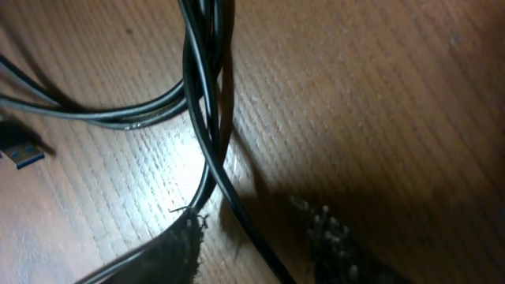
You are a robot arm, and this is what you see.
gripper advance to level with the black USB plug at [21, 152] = 4 cm
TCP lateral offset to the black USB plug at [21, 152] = 11 cm to the left
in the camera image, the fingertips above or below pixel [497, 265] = above
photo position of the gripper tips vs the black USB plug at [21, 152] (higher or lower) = lower
